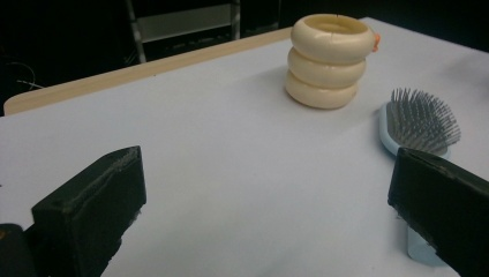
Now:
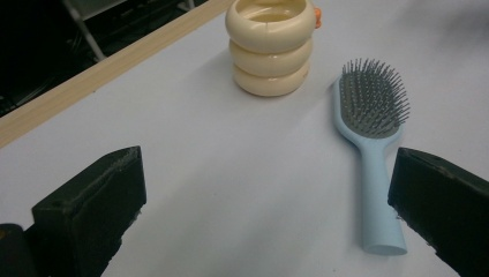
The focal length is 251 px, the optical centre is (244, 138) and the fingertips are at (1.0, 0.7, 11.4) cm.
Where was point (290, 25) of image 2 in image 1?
[351, 41]
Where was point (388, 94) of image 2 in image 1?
[436, 119]
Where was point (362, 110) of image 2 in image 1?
[409, 129]
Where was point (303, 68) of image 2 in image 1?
[353, 88]
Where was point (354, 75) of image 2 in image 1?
[403, 100]
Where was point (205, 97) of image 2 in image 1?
[255, 98]
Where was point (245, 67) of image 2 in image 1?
[299, 74]
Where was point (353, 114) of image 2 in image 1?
[400, 132]
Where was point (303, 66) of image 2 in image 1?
[353, 85]
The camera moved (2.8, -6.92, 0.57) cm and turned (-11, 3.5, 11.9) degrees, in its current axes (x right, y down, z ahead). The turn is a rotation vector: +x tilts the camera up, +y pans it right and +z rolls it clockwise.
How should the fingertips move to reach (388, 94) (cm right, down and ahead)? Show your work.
In image 1: (436, 119)
Lens distortion: small
Corrected for the turn = (436, 119) rotated by (11, -3.5, -11.9) degrees = (408, 33)
Parallax in y = 33 - 94 = -61 px
Pixels from centre = 33 - 138 = -105 px
Depth = (focal length * move down - pixels from centre * move ahead) / parallax = (251 * (-6.92) - (-105) * 0.57) / (-61) = (-1736.92 - (-59.85)) / (-61) = -1677.07 / (-61) = 27.5 cm
Right of the camera = (x - centre x) * depth / focal length = (388 - 244) * 27.5 / 251 = 15.8 cm
Down from the camera = (y - centre y) * depth / focal length = (94 - 138) * 27.5 / 251 = -4.8 cm
Offset = (right, down, depth) - fingertips = (15.8, -4.8, 27.5) - (1.0, 0.7, 11.4) = (14.8, -5.5, 16.1) cm
Between the fingers? no
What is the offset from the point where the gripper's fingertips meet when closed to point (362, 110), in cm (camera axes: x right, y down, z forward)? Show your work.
In image 1: (409, 129)
Lens distortion: small
Corrected for the turn = (409, 129) rotated by (11, -3.5, -11.9) degrees = (383, 49)
Parallax in y = 49 - 110 = -61 px
Pixels from centre = 49 - 138 = -89 px
Depth = (focal length * move down - pixels from centre * move ahead) / parallax = (251 * (-6.92) - (-89) * 0.57) / (-61) = (-1736.92 - (-50.73)) / (-61) = -1686.19 / (-61) = 27.6 cm
Right of the camera = (x - centre x) * depth / focal length = (362 - 244) * 27.6 / 251 = 13.0 cm
Down from the camera = (y - centre y) * depth / focal length = (110 - 138) * 27.6 / 251 = -3.1 cm
Offset = (right, down, depth) - fingertips = (13.0, -3.1, 27.6) - (1.0, 0.7, 11.4) = (12.0, -3.8, 16.2) cm
Between the fingers? no
